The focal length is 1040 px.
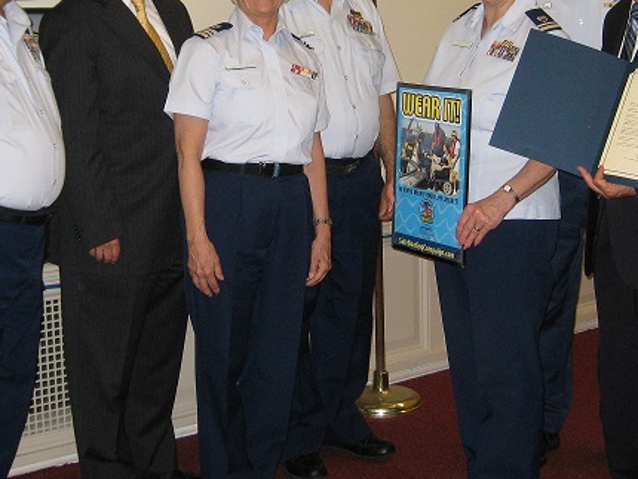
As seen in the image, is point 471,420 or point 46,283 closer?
point 471,420

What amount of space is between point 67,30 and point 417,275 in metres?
2.20

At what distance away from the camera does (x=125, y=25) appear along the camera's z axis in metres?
2.98

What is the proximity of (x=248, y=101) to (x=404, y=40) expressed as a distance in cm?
193

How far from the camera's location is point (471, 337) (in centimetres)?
293

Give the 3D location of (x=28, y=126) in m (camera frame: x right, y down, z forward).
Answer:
(-0.73, -0.28, 2.60)

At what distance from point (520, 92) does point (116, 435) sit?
5.16 feet

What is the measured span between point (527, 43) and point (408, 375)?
2.30 metres

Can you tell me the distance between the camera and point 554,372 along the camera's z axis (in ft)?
12.0

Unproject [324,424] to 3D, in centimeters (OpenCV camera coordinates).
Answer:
(2, 62, 348)

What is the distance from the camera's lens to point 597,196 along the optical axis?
2.87 metres

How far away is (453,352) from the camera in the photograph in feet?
9.76

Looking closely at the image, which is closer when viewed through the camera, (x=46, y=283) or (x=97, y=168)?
(x=97, y=168)

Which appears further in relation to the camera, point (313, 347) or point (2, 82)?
point (313, 347)

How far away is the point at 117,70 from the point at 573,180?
5.06 feet

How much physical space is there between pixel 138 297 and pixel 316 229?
1.86 feet

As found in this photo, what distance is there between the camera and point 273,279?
9.77 feet

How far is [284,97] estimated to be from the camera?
9.49ft

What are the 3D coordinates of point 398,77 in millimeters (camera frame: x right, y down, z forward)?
(263, -536, 3420)

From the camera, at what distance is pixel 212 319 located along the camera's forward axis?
2969 mm

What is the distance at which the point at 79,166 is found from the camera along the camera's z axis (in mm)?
2888
